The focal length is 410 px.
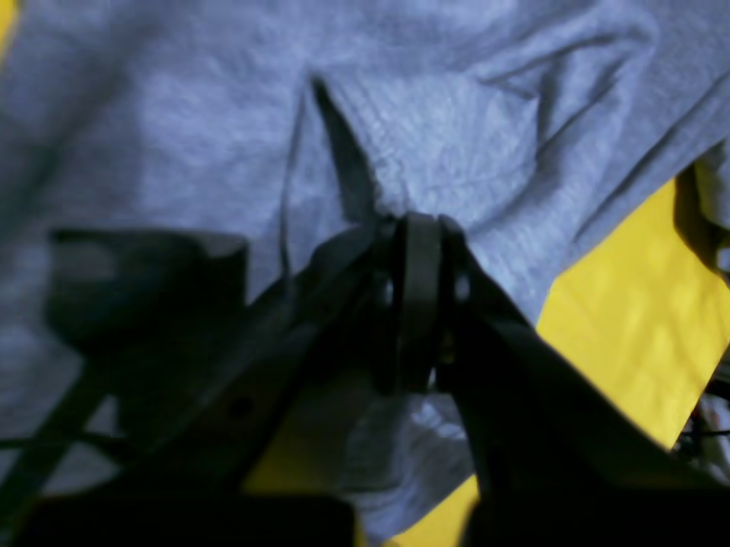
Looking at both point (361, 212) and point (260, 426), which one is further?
point (361, 212)

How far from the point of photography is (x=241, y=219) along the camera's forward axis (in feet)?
0.414

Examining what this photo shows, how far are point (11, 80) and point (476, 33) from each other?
13.3 cm

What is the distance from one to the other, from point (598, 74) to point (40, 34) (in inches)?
6.93

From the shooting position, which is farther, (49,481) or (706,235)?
(706,235)

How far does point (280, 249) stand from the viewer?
0.128m

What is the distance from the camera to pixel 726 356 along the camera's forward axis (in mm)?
306

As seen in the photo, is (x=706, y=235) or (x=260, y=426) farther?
(x=706, y=235)

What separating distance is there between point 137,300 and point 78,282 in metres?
0.014

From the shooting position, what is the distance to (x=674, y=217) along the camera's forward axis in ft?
0.691

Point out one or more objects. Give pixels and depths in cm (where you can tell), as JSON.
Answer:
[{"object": "grey t-shirt", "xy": [448, 129]}, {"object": "yellow table", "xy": [623, 304], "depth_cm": 19.9}]

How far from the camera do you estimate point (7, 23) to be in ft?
0.337

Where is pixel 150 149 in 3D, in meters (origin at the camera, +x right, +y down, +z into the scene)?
(-0.055, -0.032, 0.114)

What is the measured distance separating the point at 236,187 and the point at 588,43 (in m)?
0.145

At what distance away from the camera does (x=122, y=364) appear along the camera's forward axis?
0.121 m

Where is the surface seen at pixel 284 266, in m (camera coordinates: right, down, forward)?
(-0.024, -0.002, 0.128)

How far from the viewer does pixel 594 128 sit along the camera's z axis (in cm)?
15.1

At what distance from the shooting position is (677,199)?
0.693ft
